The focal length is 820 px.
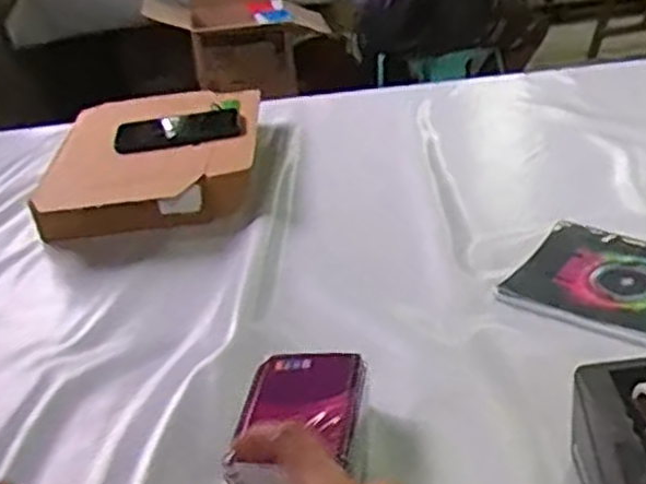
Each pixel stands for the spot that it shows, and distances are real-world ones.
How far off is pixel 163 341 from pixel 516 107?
2.208 feet

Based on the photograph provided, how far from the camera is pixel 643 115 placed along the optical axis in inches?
45.95

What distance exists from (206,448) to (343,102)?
746 millimetres

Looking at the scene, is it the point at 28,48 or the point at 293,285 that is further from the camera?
the point at 28,48

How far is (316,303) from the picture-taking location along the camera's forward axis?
0.819 metres

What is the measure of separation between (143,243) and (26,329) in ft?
0.637

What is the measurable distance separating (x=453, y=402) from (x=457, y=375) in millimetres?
34

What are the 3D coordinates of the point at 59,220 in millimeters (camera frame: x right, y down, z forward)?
(-310, -25, 988)

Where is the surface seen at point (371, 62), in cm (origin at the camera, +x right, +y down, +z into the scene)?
(13.6, -50.3, 231.3)

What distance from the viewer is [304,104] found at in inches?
51.59

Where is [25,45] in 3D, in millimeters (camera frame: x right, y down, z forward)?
(-776, -513, 2218)

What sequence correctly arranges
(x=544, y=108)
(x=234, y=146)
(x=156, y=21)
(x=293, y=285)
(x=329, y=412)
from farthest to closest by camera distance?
(x=156, y=21)
(x=544, y=108)
(x=234, y=146)
(x=293, y=285)
(x=329, y=412)

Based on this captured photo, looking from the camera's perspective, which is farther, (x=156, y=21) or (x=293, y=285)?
(x=156, y=21)

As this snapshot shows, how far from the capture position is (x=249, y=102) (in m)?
1.191

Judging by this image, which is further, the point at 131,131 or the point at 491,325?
the point at 131,131

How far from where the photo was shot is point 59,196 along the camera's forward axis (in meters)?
1.002

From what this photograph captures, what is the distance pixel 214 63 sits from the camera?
7.243 feet

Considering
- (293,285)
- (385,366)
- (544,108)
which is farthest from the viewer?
(544,108)

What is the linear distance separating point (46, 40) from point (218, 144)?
1361 millimetres

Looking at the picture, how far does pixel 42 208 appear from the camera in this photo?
0.982 metres

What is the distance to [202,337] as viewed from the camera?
80.5 cm

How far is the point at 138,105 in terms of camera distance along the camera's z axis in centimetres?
119.1

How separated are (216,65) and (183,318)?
1.476 m
